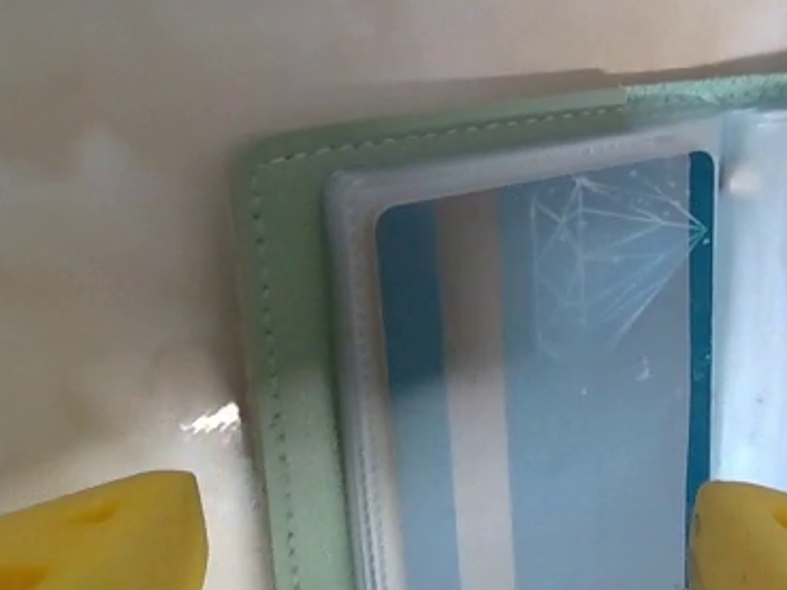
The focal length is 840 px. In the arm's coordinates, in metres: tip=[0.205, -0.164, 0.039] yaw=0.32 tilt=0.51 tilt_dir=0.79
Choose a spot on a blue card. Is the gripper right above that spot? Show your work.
Blue card: pixel (521, 418)
Where the gripper would land: (371, 426)
Offset right in the image ≈ 0.022 m
Offset up in the image ≈ -0.003 m
Image right, in the arm's axes = (cos(yaw), sin(yaw)) = (cos(0.32), sin(0.32)) = (0.949, 0.315)
Image up, in the arm's axes = (-sin(yaw), cos(yaw)) = (-0.315, 0.949)
Move = offset right × image right + offset up × image up = 0.022 × (0.949, 0.315) + (-0.003) × (-0.315, 0.949) = (0.022, 0.004) m
Goal = tip + move = (0.205, -0.164) + (0.022, 0.004) = (0.227, -0.160) m
Length of the move = √(0.022² + 0.004²) = 0.022 m
Lined up (within 0.02 m)? 0.022 ≥ 0.02, so no
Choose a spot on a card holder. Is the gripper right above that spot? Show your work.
Card holder: pixel (278, 333)
Where the gripper would land: (371, 426)
Offset right in the image ≈ -0.011 m
Offset up in the image ≈ 0.013 m
Image right, in the arm's axes = (cos(yaw), sin(yaw)) = (cos(0.32), sin(0.32)) = (0.949, 0.315)
Image up, in the arm's axes = (-sin(yaw), cos(yaw)) = (-0.315, 0.949)
Move = offset right × image right + offset up × image up = -0.011 × (0.949, 0.315) + 0.013 × (-0.315, 0.949) = (-0.015, 0.009) m
Goal = tip + move = (0.205, -0.164) + (-0.015, 0.009) = (0.190, -0.155) m
Length of the move = √((-0.015)² + 0.009²) = 0.017 m
Lined up (within 0.02 m)? 0.017 < 0.02, so yes
